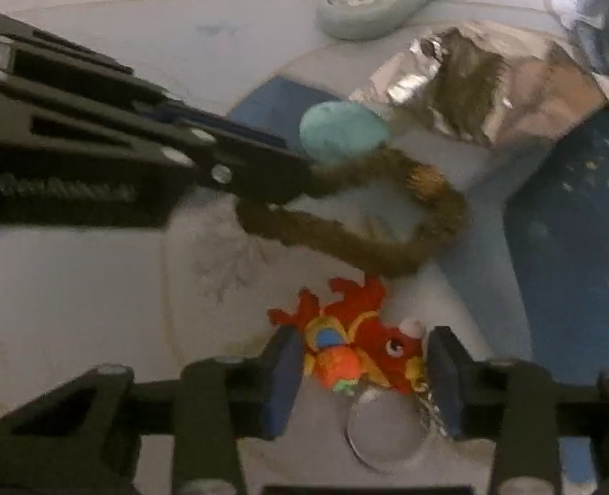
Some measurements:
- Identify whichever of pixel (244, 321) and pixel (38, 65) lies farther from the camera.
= pixel (244, 321)
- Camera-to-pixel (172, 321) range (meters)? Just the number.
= 0.210
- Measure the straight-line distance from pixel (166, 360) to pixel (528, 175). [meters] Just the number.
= 0.165
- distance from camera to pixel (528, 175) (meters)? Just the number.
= 0.210
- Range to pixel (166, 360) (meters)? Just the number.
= 0.201
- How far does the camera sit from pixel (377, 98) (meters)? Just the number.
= 0.203
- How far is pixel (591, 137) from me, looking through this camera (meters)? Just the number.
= 0.214
